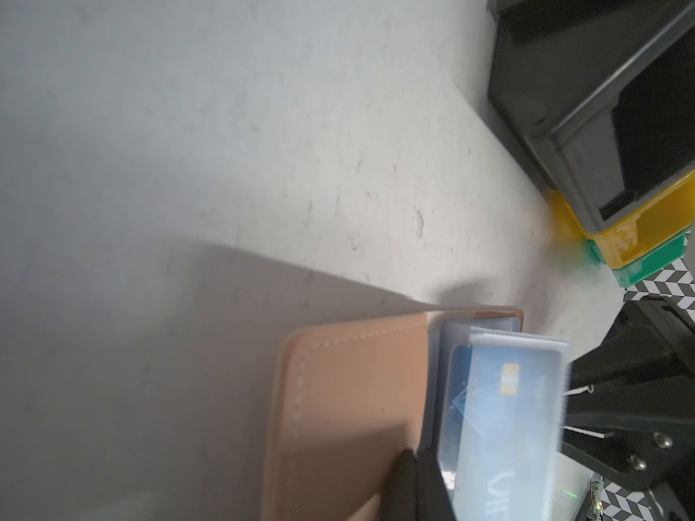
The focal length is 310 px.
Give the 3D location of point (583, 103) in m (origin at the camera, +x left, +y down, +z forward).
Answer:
(-0.079, -0.050, 0.096)

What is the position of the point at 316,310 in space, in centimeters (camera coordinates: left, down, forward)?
(0.7, 1.2, 7.9)

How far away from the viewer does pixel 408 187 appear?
0.317 ft

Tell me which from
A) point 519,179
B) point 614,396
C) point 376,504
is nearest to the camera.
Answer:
point 376,504

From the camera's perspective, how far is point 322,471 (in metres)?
0.068

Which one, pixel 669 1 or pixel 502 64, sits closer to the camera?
pixel 669 1

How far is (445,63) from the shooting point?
0.350ft

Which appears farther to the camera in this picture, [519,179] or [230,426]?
[519,179]

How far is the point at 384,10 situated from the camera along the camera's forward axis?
3.39 inches

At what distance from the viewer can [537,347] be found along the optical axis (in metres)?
0.110

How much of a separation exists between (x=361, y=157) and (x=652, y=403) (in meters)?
0.154

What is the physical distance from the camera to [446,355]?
10.8 centimetres

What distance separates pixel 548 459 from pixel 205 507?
0.124 m

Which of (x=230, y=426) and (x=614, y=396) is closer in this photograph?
(x=230, y=426)

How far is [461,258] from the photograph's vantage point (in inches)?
4.81

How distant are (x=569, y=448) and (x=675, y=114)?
187mm

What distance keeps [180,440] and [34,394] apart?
23 mm

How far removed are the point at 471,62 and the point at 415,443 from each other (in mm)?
130

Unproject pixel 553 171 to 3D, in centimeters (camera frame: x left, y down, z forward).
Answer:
(-8.6, -3.5, 11.9)

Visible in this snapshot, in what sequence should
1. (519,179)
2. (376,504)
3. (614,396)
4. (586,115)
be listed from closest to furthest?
(376,504) → (586,115) → (614,396) → (519,179)

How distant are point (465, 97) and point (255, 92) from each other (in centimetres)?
8.4

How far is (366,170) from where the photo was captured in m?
0.085

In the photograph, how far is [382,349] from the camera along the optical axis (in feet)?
0.265
